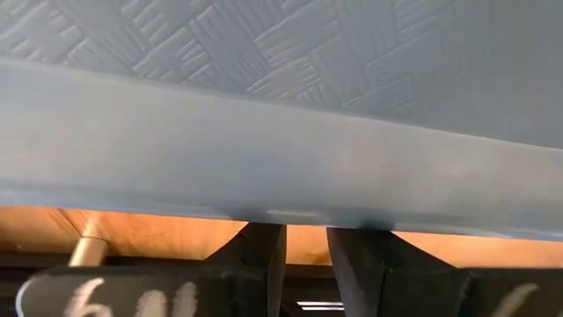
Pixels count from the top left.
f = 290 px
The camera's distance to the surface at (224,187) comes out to 7.4 cm.
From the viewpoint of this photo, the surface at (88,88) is 6.2 cm away.
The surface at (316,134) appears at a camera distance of 7.0 cm.
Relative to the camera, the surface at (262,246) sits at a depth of 6.7 cm.
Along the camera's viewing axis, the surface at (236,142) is 6.9 cm out.
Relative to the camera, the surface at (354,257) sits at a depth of 7.5 cm.
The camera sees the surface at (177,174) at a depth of 7.2 cm.
